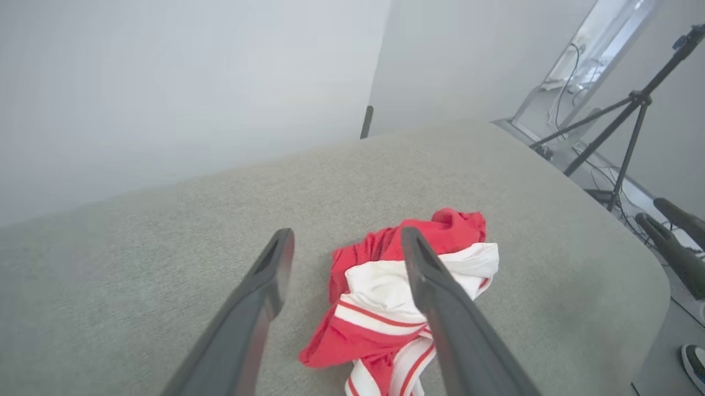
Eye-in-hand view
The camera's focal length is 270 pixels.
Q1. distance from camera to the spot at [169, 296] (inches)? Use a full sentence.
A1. The distance between the lens and the spot at [169, 296] is 9.8 in.

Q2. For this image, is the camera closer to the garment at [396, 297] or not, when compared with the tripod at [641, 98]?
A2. yes

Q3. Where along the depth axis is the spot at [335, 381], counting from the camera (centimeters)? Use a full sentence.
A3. In this image, the depth of the spot at [335, 381] is roughly 22.9 cm.

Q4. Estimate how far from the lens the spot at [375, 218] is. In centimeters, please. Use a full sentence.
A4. From the lens, the spot at [375, 218] is about 34.1 cm away.

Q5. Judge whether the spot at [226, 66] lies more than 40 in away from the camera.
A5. no

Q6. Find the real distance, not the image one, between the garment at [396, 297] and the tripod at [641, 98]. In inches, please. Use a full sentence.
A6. The straight-line distance between the garment at [396, 297] and the tripod at [641, 98] is 49.4 in.

